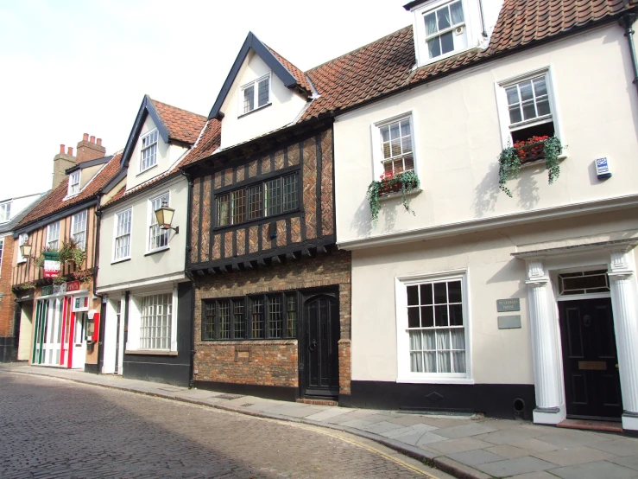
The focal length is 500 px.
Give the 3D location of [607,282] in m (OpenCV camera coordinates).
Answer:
(4.90, 0.73, 8.42)

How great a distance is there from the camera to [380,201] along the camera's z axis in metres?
10.8

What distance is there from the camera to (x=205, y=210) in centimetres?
1501

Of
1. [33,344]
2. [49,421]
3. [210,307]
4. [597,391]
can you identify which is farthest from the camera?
[33,344]

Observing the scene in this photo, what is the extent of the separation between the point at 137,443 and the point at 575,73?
31.7 ft

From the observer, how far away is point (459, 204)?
31.7 feet

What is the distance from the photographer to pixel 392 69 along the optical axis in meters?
11.9

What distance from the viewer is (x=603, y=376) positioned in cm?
824

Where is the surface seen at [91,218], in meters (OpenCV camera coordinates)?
(-9.47, -0.88, 20.67)

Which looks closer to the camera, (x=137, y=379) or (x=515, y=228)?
(x=515, y=228)

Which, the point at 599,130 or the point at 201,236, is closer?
the point at 599,130

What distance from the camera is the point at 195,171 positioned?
15.4m

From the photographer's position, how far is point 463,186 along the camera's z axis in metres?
9.67

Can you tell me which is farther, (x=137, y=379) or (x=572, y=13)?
(x=137, y=379)

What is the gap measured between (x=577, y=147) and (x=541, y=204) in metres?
1.11

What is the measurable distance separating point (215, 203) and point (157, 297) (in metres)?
4.59

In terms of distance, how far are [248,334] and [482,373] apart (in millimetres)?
6557

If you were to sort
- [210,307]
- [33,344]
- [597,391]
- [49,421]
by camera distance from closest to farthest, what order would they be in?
[597,391] → [49,421] → [210,307] → [33,344]

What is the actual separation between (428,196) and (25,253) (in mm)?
21737

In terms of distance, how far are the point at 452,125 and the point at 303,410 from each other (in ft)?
22.3

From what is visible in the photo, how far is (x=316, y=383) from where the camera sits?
11.7 m

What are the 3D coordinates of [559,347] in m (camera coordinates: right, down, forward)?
(4.20, 1.87, 8.63)

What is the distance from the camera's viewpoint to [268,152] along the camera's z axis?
13484mm
